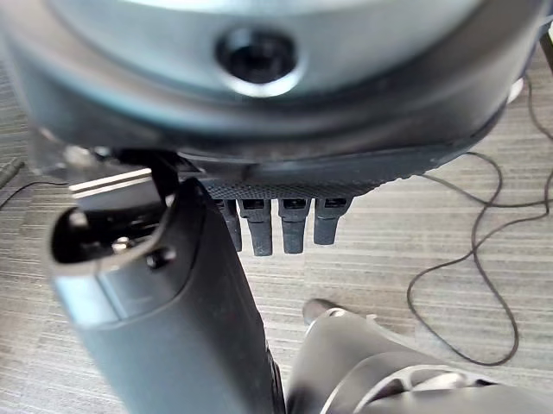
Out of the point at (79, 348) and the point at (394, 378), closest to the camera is the point at (394, 378).
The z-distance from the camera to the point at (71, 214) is 6 centimetres.
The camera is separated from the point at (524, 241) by 57 centimetres.
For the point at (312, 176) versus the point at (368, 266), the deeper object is the point at (368, 266).
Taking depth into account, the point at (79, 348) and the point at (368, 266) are 84 centimetres apart.
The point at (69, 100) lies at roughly 5 centimetres from the camera.
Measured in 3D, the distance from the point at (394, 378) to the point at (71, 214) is 19 centimetres.
